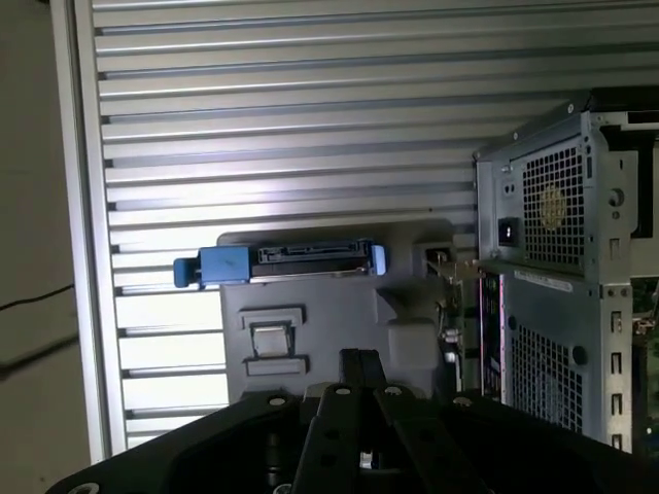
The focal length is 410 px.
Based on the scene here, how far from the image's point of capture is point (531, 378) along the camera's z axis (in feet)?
0.94

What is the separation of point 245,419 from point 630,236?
217 mm

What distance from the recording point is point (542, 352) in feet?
0.89

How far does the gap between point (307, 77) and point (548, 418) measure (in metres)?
0.33

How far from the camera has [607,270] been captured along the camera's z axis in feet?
0.69

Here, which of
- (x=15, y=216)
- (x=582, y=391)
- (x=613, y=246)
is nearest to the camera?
(x=613, y=246)

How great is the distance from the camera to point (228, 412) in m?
0.10

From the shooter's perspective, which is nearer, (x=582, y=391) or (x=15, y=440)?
(x=582, y=391)

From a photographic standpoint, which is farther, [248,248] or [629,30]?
[629,30]

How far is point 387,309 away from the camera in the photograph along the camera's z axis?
1.191ft

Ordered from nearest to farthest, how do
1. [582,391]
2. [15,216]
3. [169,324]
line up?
[582,391], [169,324], [15,216]

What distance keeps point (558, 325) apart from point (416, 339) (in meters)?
0.09

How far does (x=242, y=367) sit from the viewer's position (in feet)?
1.21

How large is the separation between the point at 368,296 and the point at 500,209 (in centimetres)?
13.9

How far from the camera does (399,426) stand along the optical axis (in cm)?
9.4

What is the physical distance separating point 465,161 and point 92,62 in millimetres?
354

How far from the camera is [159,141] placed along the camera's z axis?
371 mm

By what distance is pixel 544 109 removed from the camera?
37.2cm

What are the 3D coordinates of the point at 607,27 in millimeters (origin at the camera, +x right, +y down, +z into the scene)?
(253, -206, 369)

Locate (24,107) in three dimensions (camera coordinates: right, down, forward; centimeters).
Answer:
(-86.4, -40.8, 113.5)

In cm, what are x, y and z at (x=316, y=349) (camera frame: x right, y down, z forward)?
(-1.3, 9.0, 37.4)

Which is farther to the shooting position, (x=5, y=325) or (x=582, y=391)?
(x=5, y=325)

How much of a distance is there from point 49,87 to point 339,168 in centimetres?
116.6
